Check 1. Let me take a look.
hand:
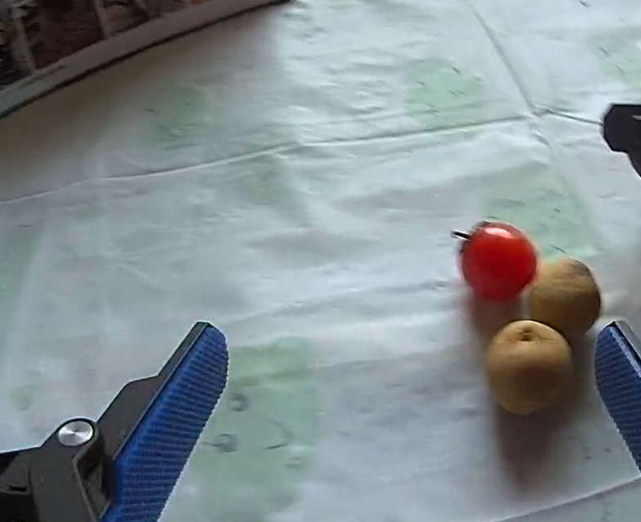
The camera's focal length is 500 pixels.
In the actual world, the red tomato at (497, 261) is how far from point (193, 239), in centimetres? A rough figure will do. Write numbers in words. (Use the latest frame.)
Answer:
Thirteen centimetres
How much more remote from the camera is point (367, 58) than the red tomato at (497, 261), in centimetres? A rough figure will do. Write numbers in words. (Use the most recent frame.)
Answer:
Twelve centimetres
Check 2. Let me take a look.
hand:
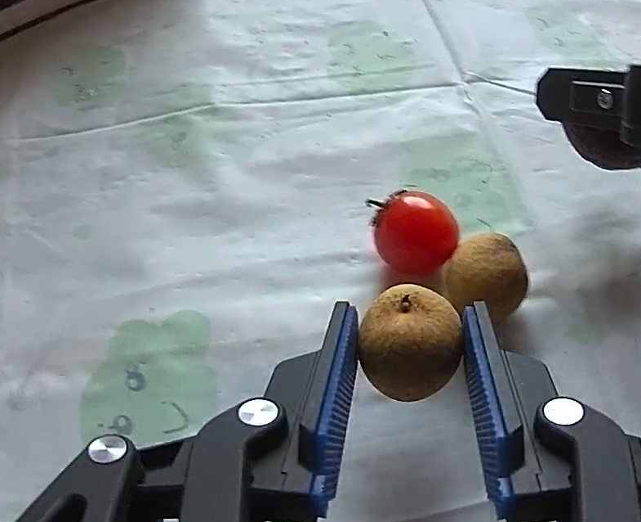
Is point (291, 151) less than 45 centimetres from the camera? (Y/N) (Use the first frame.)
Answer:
Y
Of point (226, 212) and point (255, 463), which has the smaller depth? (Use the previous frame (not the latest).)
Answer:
Point (255, 463)
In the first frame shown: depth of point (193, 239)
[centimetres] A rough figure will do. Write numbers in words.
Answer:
Twenty-one centimetres
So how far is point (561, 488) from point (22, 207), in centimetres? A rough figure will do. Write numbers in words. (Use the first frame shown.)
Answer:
Twenty-eight centimetres
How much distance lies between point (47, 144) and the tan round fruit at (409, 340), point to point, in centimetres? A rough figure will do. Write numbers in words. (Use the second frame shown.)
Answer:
Nineteen centimetres
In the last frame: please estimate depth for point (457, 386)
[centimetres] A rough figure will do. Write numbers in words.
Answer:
Fourteen centimetres
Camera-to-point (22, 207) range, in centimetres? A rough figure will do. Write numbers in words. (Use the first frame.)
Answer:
Twenty-five centimetres
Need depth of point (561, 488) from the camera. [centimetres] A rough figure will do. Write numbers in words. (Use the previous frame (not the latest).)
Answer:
Thirteen centimetres
